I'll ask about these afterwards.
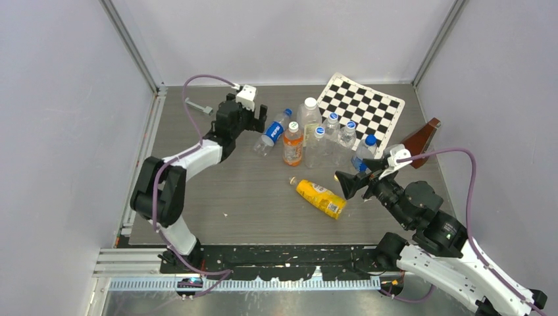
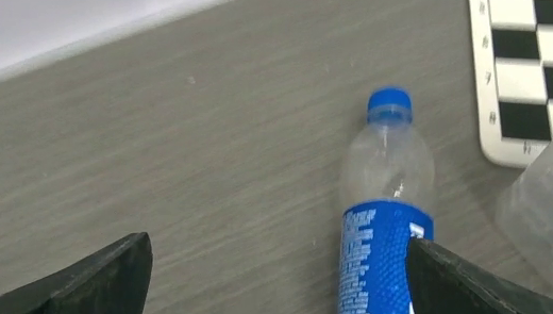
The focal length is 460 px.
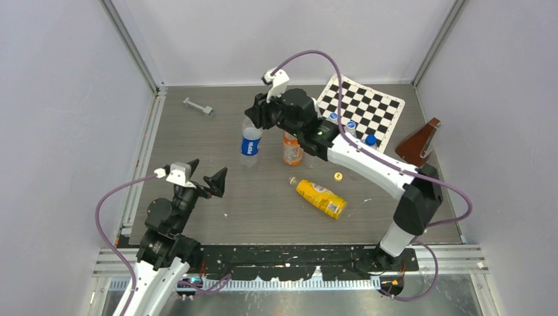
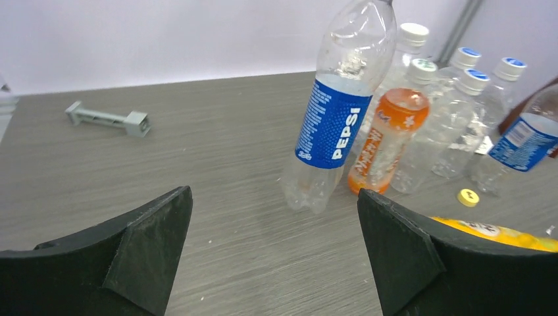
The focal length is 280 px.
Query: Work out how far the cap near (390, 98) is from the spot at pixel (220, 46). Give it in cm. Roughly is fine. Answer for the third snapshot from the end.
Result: 16
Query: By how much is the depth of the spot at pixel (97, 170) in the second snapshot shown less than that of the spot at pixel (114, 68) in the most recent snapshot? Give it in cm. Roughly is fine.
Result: 25
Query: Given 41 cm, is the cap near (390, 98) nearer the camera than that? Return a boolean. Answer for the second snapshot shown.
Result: true
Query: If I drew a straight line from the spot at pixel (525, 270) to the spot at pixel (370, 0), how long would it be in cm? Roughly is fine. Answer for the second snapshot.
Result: 25
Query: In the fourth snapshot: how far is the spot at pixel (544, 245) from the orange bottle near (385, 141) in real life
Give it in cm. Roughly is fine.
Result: 24
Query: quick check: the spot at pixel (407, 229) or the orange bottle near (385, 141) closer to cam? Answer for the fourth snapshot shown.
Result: spot at pixel (407, 229)
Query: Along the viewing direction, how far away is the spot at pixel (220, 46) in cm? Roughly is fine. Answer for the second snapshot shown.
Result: 40
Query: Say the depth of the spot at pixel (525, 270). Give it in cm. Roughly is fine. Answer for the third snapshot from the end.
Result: 29
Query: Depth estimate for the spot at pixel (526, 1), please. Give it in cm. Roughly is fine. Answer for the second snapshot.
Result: 40
